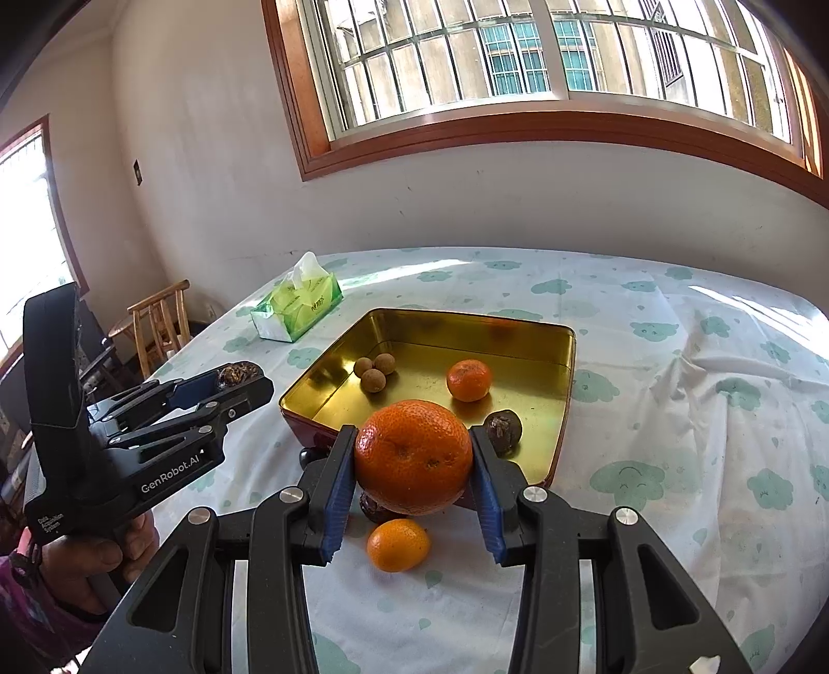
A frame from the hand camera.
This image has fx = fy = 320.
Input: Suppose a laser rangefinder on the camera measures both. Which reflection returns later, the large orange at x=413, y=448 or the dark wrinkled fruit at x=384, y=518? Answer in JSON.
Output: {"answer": "the dark wrinkled fruit"}
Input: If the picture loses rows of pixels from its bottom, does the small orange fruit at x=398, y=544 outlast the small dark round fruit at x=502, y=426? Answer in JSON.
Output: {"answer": "no"}
